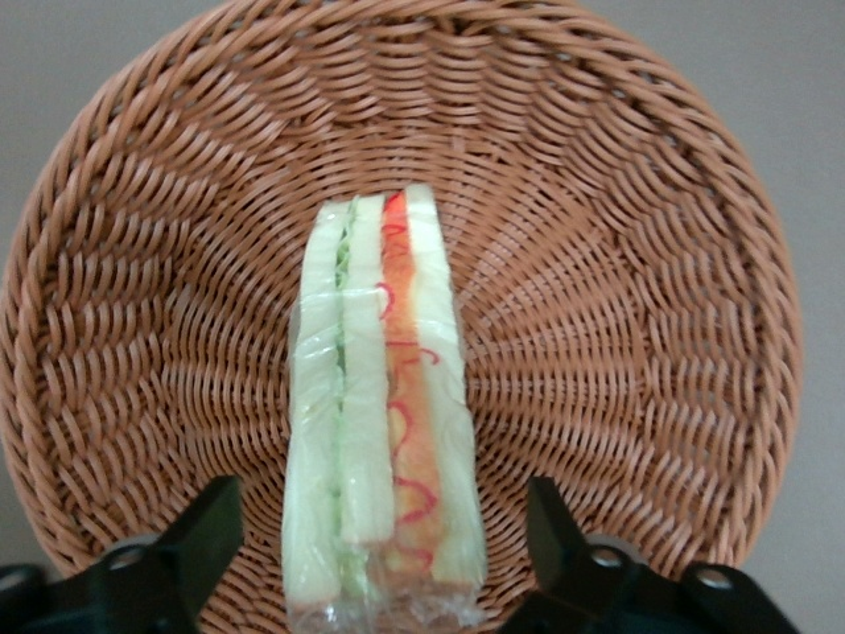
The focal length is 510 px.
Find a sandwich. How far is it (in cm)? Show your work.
Position in the image: (384, 423)
Edge pixels: (289, 409), (468, 409)
Size in the image = 468 - 289 = 179 px
True size: about 4.8 cm
Distance from the camera = focal length * true size / size in the image = 510 * 4.8 / 179 = 13.7 cm
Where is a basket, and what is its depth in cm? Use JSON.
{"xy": [634, 264], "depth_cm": 21.8}
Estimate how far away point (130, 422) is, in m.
0.22
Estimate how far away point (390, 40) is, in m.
0.18
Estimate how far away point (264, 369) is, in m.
0.23
